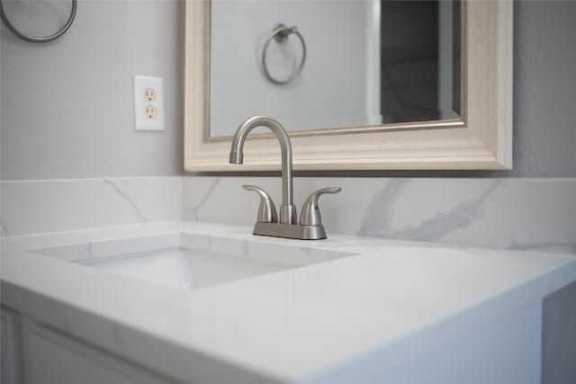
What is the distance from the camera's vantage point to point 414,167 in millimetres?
874

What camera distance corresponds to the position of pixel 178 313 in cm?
48

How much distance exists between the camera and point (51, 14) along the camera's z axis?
1061mm

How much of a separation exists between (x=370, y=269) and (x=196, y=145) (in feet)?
2.25

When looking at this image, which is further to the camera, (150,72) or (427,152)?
(150,72)

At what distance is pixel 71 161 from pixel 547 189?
2.94 feet

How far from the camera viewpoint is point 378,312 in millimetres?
478

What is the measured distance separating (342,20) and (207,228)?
19.7 inches

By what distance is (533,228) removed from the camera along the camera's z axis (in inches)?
30.4

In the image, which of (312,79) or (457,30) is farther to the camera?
(312,79)

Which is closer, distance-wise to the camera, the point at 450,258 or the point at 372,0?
the point at 450,258

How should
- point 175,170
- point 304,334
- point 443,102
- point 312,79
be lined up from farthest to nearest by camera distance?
1. point 175,170
2. point 312,79
3. point 443,102
4. point 304,334

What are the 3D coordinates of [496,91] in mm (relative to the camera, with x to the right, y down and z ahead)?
(307, -149, 785)

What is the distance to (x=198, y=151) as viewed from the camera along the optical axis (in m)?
1.24

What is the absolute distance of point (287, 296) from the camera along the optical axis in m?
0.54

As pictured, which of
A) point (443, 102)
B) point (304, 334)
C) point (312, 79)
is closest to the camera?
point (304, 334)

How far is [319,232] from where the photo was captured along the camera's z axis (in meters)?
0.93

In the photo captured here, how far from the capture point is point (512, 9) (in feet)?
2.58

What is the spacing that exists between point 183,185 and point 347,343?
96 centimetres

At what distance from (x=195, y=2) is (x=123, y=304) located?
0.92 m

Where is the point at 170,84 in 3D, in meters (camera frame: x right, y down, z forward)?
(-0.28, -0.26, 1.29)

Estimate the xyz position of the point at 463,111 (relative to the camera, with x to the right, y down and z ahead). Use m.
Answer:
(0.28, -0.13, 0.83)

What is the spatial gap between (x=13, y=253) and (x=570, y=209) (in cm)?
82
